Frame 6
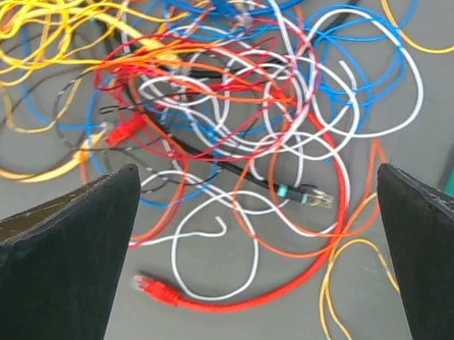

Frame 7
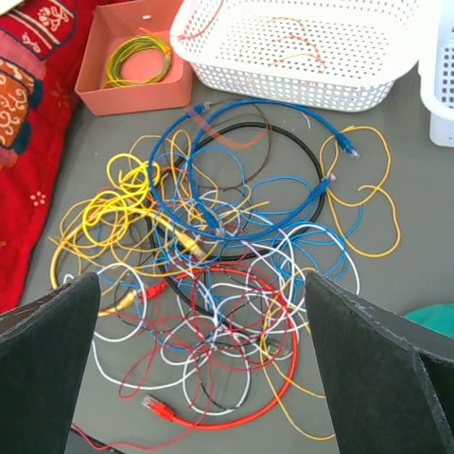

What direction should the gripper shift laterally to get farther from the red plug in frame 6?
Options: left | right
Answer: right
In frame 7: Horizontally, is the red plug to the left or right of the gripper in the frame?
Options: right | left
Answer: left
